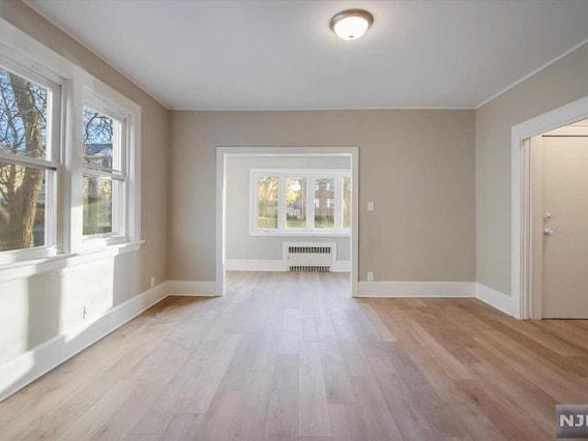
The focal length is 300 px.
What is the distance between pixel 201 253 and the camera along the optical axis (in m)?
4.29

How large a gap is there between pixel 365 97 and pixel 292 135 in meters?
1.08

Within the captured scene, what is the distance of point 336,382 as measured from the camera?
2.06 meters

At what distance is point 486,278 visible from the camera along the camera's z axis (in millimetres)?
3904

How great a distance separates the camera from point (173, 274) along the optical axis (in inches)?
170

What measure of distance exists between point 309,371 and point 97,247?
2.17m

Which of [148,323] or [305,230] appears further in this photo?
[305,230]

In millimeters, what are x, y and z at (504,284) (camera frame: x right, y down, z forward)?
(2503, 755, 3541)

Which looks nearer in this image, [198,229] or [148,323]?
[148,323]

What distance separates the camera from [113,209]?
331 centimetres

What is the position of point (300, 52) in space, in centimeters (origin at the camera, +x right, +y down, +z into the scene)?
(6, -148, 269)

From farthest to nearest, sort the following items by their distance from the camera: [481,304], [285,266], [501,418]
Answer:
[285,266] → [481,304] → [501,418]

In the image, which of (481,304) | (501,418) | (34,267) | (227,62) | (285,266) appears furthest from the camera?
(285,266)

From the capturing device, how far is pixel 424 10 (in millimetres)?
2095

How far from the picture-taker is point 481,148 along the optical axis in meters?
3.97

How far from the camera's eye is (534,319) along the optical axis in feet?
10.6

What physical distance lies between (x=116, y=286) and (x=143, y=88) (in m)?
2.23

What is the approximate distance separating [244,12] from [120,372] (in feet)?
8.90

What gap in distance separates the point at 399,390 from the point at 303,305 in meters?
1.95

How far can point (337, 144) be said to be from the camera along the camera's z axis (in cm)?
419

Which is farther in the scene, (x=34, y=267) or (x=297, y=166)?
(x=297, y=166)

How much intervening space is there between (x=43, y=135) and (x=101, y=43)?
937 mm

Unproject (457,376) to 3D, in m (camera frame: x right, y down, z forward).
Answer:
(1.15, 1.09, 2.11)
